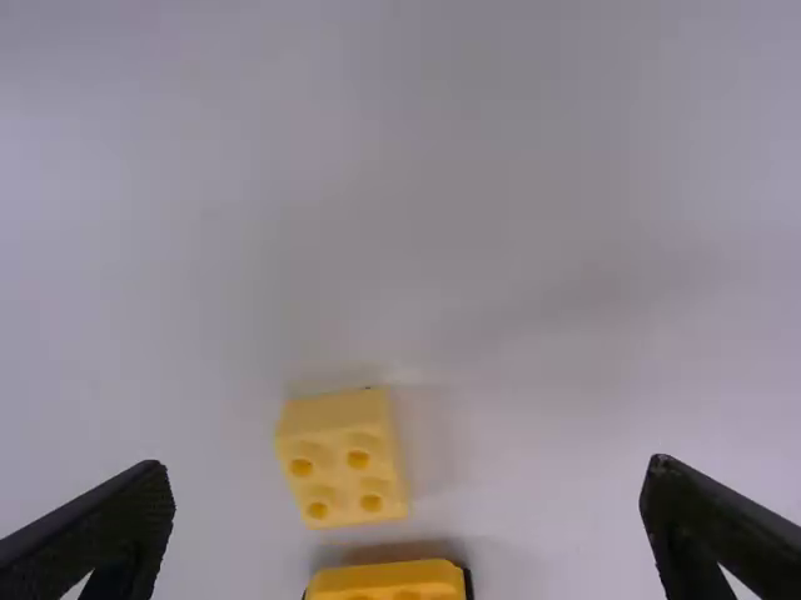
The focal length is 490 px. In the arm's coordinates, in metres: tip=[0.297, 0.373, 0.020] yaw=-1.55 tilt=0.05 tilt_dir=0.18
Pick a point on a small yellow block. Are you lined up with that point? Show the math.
Small yellow block: pixel (416, 580)
Going straight down, the gripper lands at: (406, 353)
Error right in the picture ~ 0.003 m
Error up in the picture ~ -0.071 m
Picture right, in the arm's axes = (cos(yaw), sin(yaw)) = (cos(-1.55), sin(-1.55)) = (0.021, -1.000)
Picture up, in the arm's axes = (-sin(yaw), cos(yaw)) = (1.000, 0.021)
Move = error right * picture right + error up * picture up = 0.003 * (0.021, -1.000) + (-0.071) * (1.000, 0.021) = (-0.071, -0.004) m
Target = tip + move = (0.297, 0.373) + (-0.071, -0.004) = (0.226, 0.369) m
Length of the move = sqrt((-0.071)**2 + (-0.004)**2) = 0.071 m
Lined up (within 0.02 m)? 0.071 >= 0.02, so no
